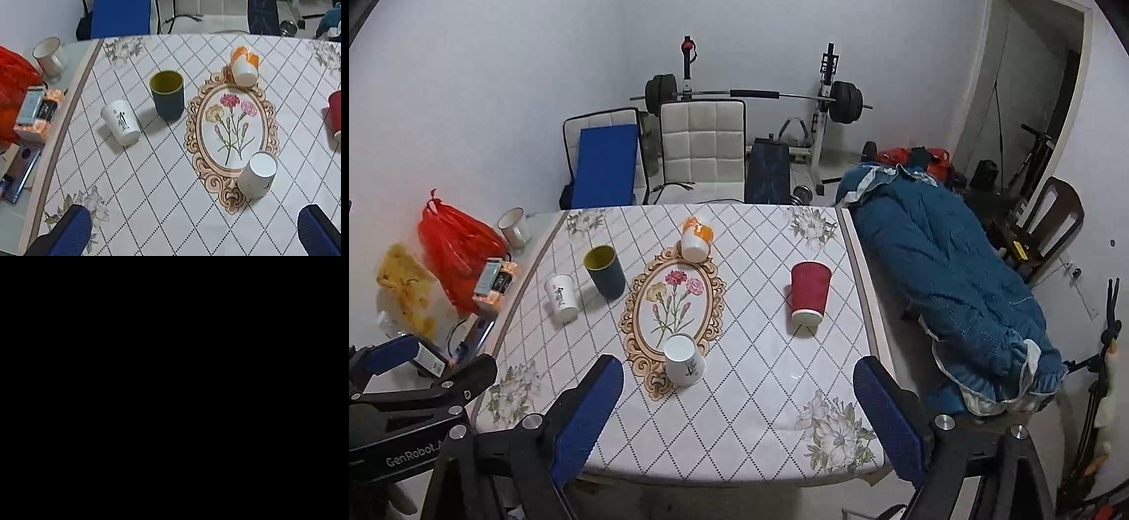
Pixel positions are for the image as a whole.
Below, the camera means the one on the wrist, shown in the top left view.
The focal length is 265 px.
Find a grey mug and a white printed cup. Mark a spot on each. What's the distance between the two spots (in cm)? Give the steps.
Grey mug: pixel (50, 55), depth ≈ 65.1 cm
White printed cup: pixel (121, 122), depth ≈ 54.7 cm
Offset in the image plane ≈ 32.0 cm
Depth offset = 65.1 − 54.7 = 10.4 cm
Total distance = √(offset in the image plane² + depth offset²) = √(32.0² + 10.4²) = 33.6 cm
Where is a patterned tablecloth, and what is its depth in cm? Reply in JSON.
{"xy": [148, 225], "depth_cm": 48.3}
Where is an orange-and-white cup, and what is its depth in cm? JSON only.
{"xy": [244, 66], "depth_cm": 62.0}
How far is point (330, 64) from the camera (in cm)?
71.0
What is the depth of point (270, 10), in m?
1.797
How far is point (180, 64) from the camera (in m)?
0.716
